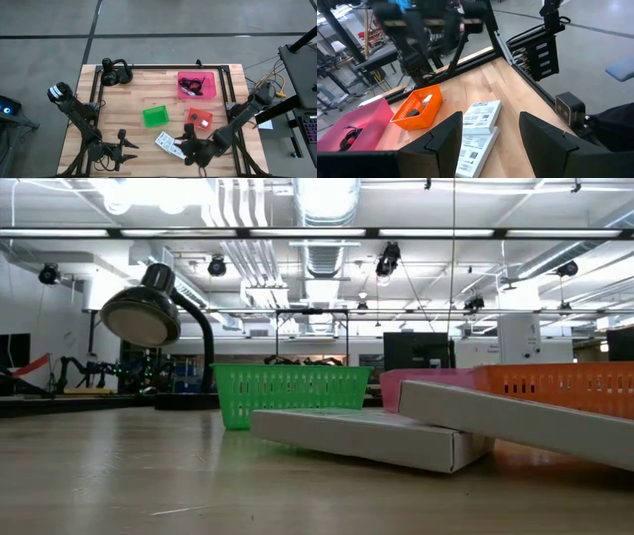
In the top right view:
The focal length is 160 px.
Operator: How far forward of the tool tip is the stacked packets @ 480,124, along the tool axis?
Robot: 197mm.
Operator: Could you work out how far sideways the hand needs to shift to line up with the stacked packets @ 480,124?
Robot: Left by 3mm.
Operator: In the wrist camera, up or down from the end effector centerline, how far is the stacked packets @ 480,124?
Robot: Down by 126mm.
